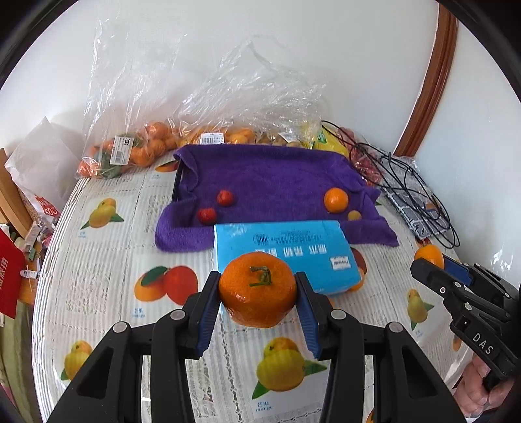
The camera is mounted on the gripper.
Before I do anything, I need to know how wide the orange at <257, 285> is.
(a) 8.7 cm (b) 4.0 cm (c) 1.8 cm
(b) 4.0 cm
Need depth of the orange at <257, 285> from the camera.
(a) 9.5 cm (b) 20.9 cm
(a) 9.5 cm
How far does the camera sit from the small red fruit at <225, 198>?
(a) 19.3 cm (b) 12.8 cm (c) 43.9 cm (d) 29.1 cm
(d) 29.1 cm
